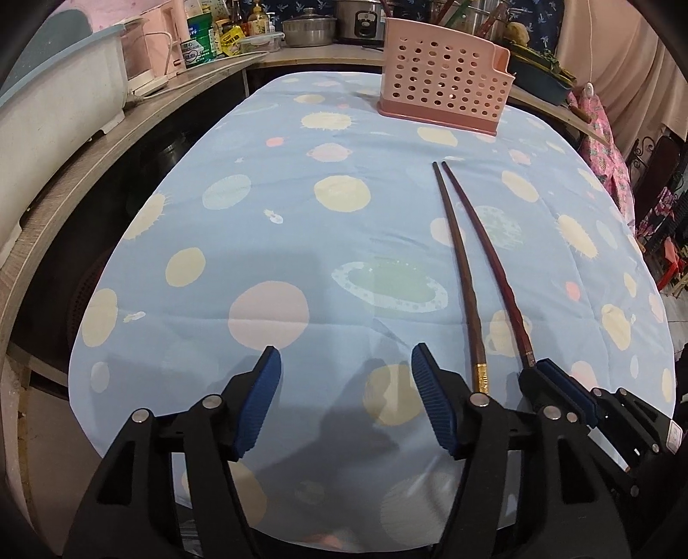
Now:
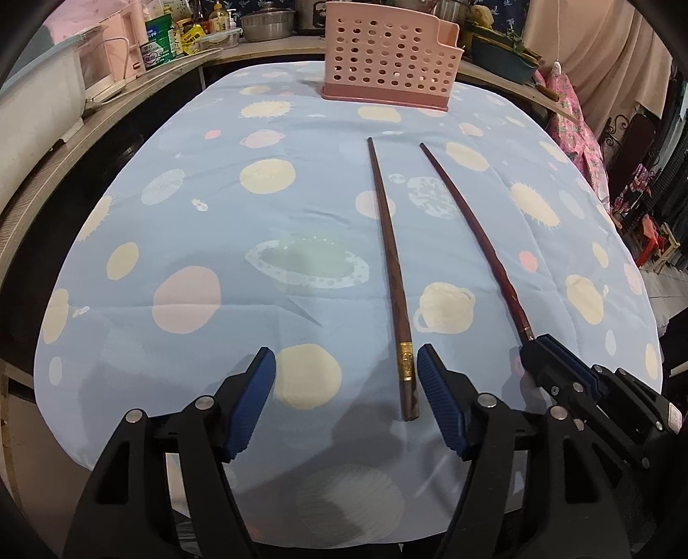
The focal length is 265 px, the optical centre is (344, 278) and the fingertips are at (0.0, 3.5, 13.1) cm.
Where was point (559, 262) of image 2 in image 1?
[597, 292]
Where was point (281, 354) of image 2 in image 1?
[372, 373]
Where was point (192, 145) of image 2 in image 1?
[254, 152]
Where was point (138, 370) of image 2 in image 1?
[208, 385]
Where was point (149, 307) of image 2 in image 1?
[224, 320]
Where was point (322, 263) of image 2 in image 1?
[406, 287]
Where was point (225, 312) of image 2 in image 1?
[313, 331]
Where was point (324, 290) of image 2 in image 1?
[410, 314]
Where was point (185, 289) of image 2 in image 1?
[267, 305]
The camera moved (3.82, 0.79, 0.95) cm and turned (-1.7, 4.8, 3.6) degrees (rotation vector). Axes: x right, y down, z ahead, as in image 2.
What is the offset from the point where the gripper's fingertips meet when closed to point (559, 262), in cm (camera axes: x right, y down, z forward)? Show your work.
Match in image 1: (597, 292)
Lens distortion: too large to triangulate
Depth ≈ 17.4 cm
Right of the camera ≈ 18.7 cm
Down from the camera ≈ -1.4 cm
Offset = (right, down, depth) - fingertips = (18.7, -1.4, 17.4) - (0.0, 3.5, 13.1) = (18.7, -4.9, 4.3) cm
Is that point where the fingertips would close? no
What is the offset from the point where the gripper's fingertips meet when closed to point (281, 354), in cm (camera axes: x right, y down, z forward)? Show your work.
Match in image 1: (372, 373)
Lens distortion: small
Corrected for the turn = (372, 373) rotated by (1.7, -4.8, -3.6) degrees = (355, 362)
Shift in x = 355 - 281 = 74 px
Pixels from centre = 355 - 344 = 11 px
Depth = (focal length * move right - pixels from centre * move ahead) / shift = (265 * 3.82 - 11 * 0.95) / 74 = (1012.3 - 10.45) / 74 = 1001.85 / 74 = 13.5 cm
Right of the camera ≈ -3.4 cm
Down from the camera ≈ 4.0 cm
Offset = (right, down, depth) - fingertips = (-3.4, 4.0, 13.5) - (0.0, 3.5, 13.1) = (-3.4, 0.5, 0.4) cm
Is that point where the fingertips would close? maybe
